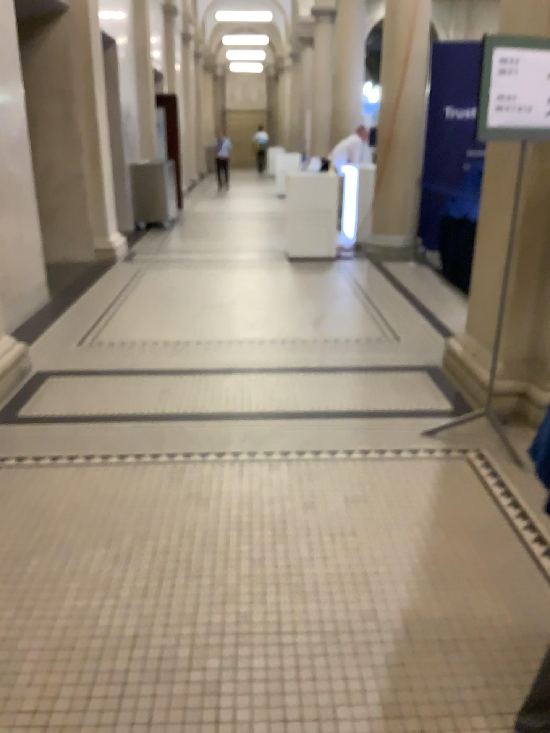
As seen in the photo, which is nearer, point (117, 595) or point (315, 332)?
point (117, 595)

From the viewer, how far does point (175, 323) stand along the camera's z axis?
16.3 feet

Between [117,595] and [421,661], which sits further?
[117,595]

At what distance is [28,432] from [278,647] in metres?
1.90

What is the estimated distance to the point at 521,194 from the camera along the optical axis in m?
2.73

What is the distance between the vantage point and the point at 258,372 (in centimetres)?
401

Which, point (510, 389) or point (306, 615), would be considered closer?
point (306, 615)

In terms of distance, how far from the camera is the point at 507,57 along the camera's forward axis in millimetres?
2541

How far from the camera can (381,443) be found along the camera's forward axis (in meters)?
3.07

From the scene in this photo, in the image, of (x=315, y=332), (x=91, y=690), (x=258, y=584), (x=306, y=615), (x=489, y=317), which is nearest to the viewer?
(x=91, y=690)

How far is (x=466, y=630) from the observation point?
6.26ft

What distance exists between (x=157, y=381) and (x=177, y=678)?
231cm

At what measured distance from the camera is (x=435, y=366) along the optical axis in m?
4.08

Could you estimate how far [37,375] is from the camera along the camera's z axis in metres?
3.91

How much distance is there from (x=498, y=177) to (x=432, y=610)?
1904 mm

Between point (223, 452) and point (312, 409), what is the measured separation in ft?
2.22

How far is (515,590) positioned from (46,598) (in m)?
1.56

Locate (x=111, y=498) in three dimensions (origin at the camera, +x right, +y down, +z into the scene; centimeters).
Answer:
(-68, 59, 261)

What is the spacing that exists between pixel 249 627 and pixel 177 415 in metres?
1.62

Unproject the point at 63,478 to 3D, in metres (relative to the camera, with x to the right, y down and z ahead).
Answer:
(-0.94, 0.53, 2.76)

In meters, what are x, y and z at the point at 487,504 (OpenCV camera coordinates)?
(0.88, 0.60, 2.55)

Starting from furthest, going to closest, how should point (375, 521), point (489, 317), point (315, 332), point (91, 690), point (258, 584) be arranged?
point (315, 332) > point (489, 317) > point (375, 521) > point (258, 584) > point (91, 690)

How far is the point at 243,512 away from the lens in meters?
2.51
